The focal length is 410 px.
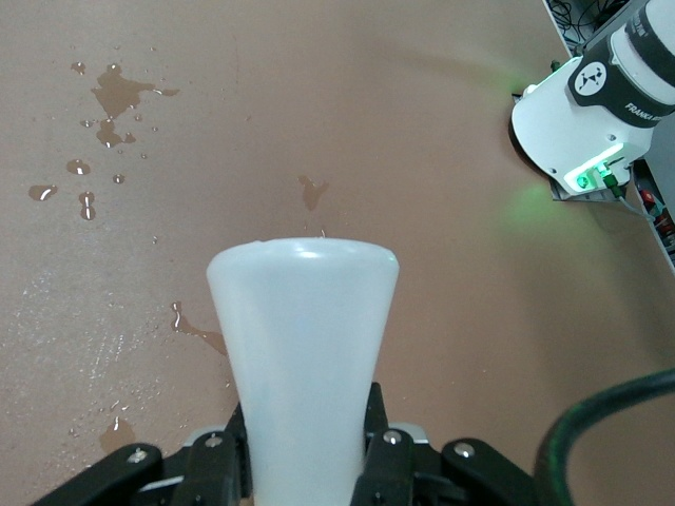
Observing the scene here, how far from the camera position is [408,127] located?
1.668 ft

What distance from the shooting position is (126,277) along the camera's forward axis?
31.4 centimetres

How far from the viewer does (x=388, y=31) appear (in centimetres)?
57.0

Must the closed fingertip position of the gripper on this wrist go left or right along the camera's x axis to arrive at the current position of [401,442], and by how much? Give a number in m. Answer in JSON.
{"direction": "right", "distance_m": 0.028}

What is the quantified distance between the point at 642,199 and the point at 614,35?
1.072 feet

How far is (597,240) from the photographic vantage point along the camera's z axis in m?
0.570

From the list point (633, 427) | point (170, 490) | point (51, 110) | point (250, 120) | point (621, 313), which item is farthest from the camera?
point (621, 313)

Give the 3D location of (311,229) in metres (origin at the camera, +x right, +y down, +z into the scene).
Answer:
(-0.027, -0.025, 0.396)

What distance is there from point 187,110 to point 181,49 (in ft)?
0.259

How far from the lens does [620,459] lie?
0.434m

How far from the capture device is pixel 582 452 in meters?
0.417

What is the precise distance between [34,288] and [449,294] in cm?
36.4

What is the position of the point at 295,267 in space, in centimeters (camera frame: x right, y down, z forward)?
(-1.3, 0.4, 12.0)

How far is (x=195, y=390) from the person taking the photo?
0.303 m

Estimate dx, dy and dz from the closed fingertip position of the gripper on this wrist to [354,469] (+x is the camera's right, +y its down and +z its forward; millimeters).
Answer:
(15, 5, -41)

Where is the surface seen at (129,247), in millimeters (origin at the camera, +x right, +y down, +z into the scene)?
(-168, -6, 324)

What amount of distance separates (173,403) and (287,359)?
0.716ft

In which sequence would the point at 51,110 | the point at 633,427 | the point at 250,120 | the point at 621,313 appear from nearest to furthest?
1. the point at 51,110
2. the point at 250,120
3. the point at 633,427
4. the point at 621,313

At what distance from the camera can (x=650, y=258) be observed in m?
0.603

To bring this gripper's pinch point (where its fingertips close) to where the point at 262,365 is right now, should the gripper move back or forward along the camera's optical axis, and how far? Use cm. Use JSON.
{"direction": "back", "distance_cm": 4.2}

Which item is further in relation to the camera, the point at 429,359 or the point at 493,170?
the point at 493,170

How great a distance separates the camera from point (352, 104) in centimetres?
48.5

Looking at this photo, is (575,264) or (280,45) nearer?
(280,45)

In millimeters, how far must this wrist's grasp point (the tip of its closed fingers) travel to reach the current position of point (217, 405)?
171

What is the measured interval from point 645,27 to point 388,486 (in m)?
0.543

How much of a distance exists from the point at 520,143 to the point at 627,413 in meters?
0.355

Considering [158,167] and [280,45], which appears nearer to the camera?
[158,167]
